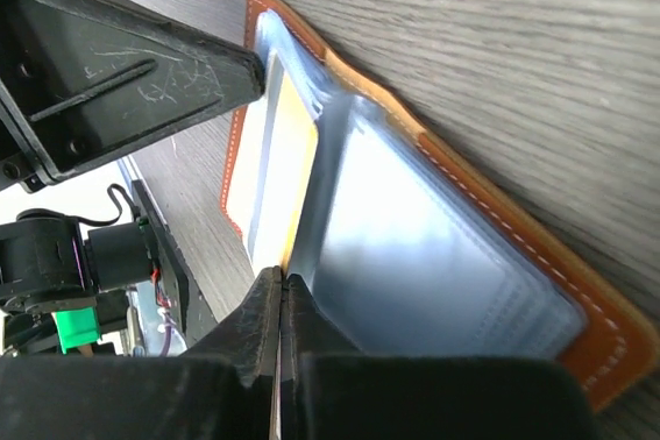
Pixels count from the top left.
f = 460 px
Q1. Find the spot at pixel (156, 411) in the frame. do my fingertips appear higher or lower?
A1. The fingertips are higher in the frame.

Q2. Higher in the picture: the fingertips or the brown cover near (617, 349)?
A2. The fingertips are higher in the picture.

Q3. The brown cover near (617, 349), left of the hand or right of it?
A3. For the brown cover near (617, 349), it's right.

